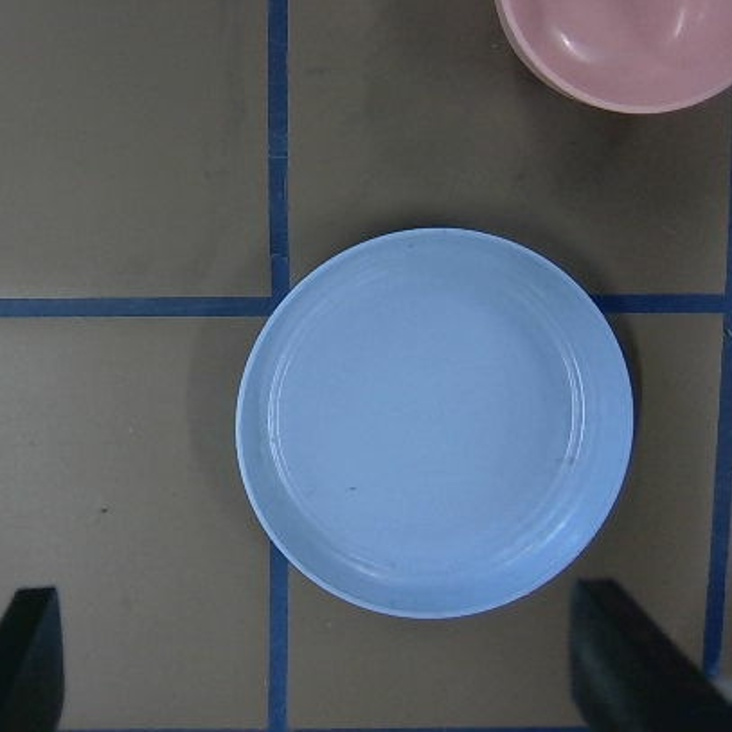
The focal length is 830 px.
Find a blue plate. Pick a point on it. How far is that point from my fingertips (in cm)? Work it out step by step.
Where the fingertips would meet: at (311, 607), depth ≈ 16.0 cm
Blue plate: at (434, 418), depth ≈ 44.0 cm
Ahead = object depth − fingertip depth = 44.0 − 16.0 = 28.0 cm
Right of the fingertips ≈ 8.4 cm
Down from the fingertips ≈ 0.5 cm
Distance = √(ahead² + right² + down²) = √(28.0² + 8.4² + 0.5²) = 29.2 cm
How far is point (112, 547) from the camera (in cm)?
44.8
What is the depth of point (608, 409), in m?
0.427
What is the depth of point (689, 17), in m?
0.413
